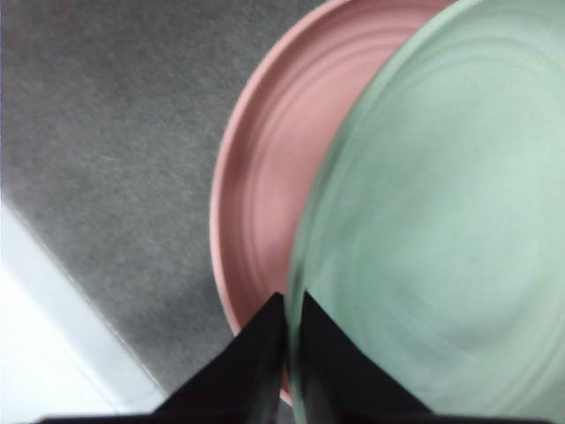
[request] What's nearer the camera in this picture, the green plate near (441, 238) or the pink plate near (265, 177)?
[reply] The green plate is closest.
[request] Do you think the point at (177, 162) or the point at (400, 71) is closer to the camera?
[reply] The point at (400, 71), it seems.
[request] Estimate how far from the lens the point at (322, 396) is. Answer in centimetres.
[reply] That's 8.1 centimeters.
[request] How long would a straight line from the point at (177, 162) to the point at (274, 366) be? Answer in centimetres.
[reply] approx 11.1 centimeters
